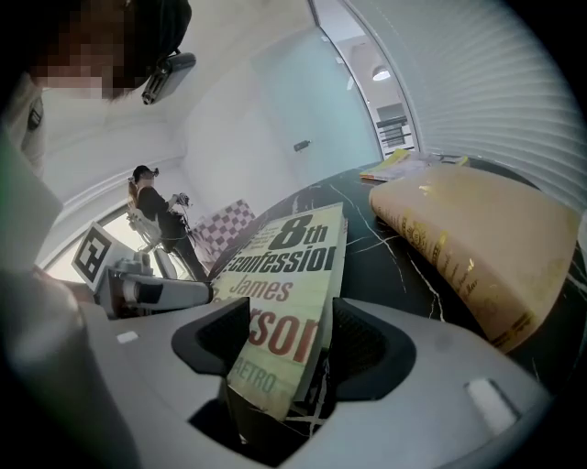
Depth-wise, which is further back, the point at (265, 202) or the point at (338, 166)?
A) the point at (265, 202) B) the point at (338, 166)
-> A
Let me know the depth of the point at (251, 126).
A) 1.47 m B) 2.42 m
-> A
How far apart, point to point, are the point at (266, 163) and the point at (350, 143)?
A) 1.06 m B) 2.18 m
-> A
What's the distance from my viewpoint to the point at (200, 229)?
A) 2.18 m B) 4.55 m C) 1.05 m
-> C
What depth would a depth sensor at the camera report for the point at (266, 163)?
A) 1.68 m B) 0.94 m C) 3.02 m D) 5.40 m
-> A
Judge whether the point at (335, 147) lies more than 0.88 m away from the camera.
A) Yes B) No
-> A
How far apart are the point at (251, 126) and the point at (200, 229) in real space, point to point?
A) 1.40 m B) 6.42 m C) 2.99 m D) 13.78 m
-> A
